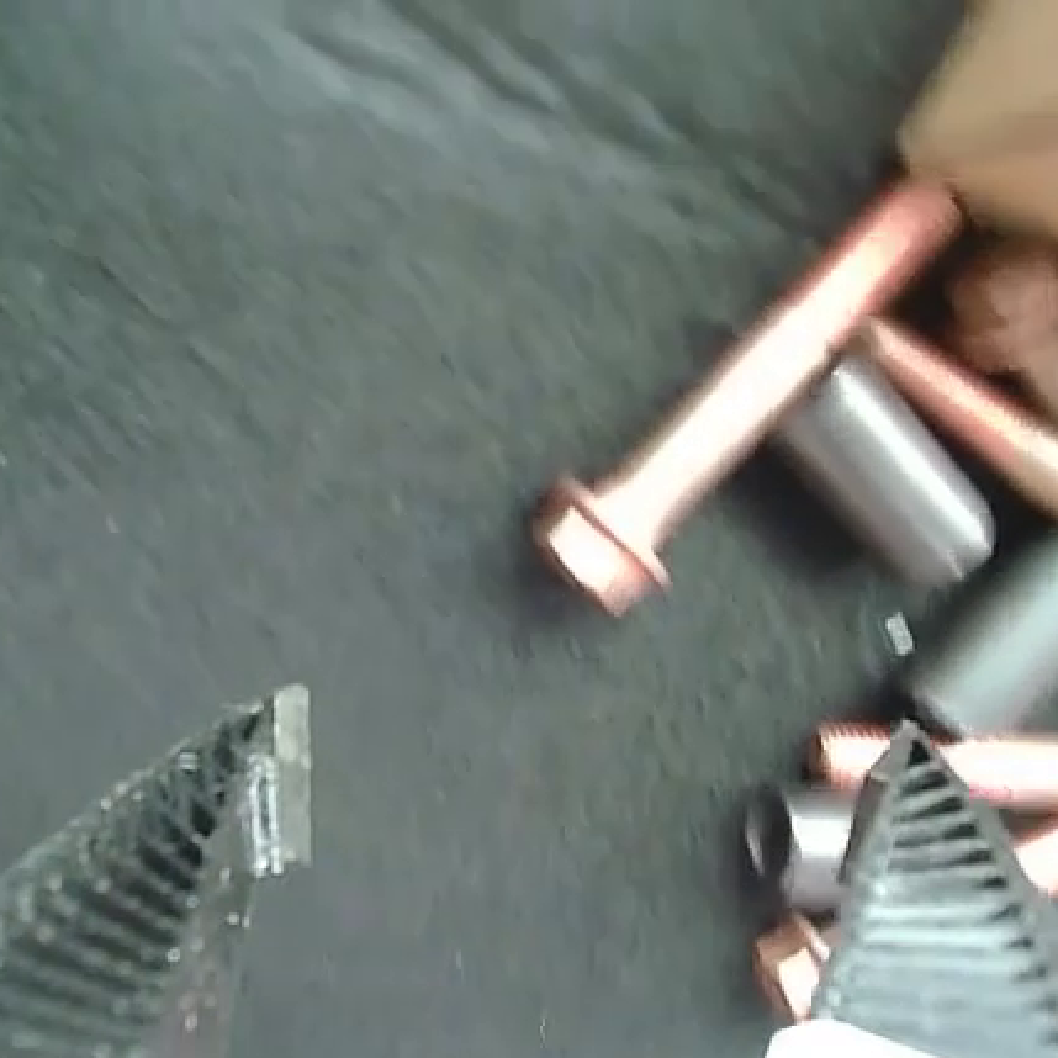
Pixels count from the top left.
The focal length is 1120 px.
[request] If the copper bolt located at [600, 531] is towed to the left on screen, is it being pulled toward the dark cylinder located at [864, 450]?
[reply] no
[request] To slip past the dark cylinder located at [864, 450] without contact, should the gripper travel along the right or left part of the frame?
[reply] left
